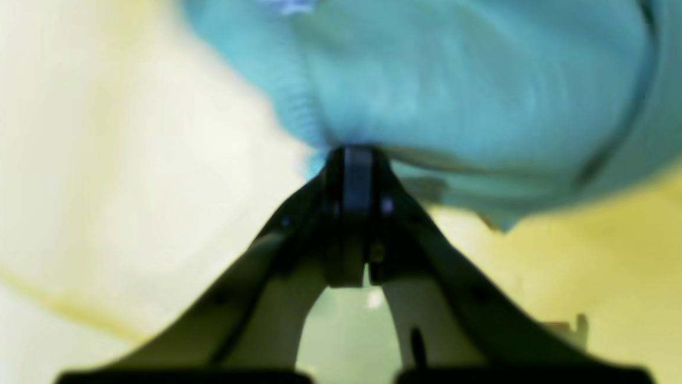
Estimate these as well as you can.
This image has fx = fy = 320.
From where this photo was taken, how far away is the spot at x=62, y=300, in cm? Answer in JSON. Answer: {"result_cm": 15.2}
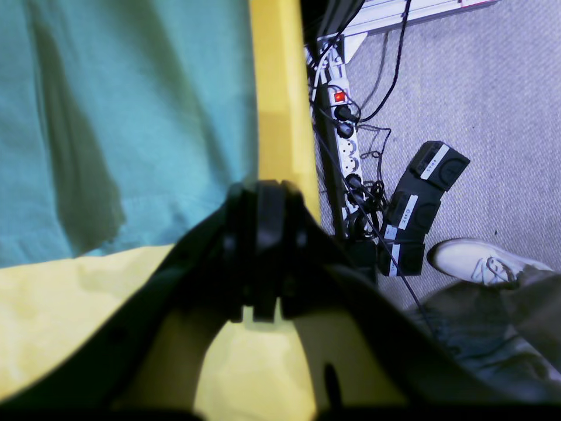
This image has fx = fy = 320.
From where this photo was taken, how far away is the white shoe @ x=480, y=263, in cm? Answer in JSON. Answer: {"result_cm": 91.0}
